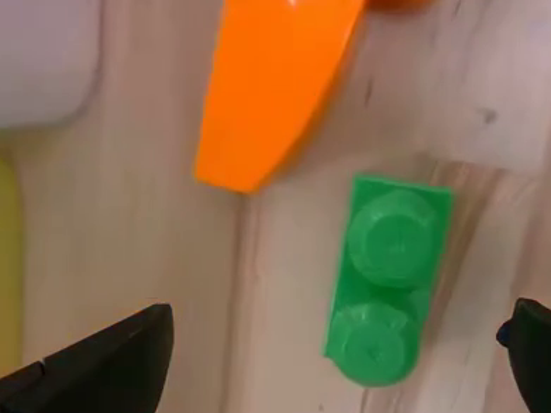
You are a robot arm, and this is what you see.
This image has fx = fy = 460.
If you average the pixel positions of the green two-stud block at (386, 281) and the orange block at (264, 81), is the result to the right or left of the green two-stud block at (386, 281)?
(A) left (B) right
A
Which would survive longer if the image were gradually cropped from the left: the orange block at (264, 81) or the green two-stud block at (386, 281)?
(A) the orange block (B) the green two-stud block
B
